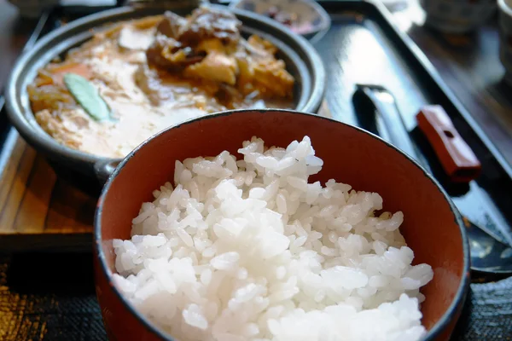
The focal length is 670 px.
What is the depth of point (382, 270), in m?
0.25
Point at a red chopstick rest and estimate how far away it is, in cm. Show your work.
Position in the image: (448, 144)
Endpoints: (423, 106), (471, 179)
Apparent size = √((471 - 423)² + (179 - 106)²) = 87 px
Real size ≈ 5.1 cm
Depth = focal length × real size / apparent size = 670 × 5.1 / 87 = 39.3 cm
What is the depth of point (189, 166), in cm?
27.6
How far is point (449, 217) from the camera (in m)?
0.25
